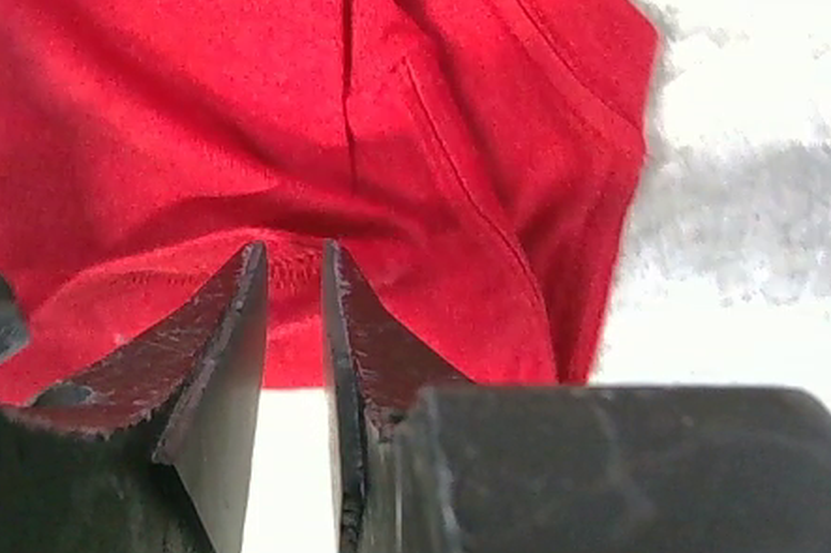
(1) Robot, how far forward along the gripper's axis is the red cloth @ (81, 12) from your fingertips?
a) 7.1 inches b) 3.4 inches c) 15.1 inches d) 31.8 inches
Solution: b
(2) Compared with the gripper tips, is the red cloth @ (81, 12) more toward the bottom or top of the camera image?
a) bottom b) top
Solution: b
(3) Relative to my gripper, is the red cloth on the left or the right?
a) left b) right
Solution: a
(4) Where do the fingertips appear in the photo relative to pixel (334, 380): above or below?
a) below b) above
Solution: b
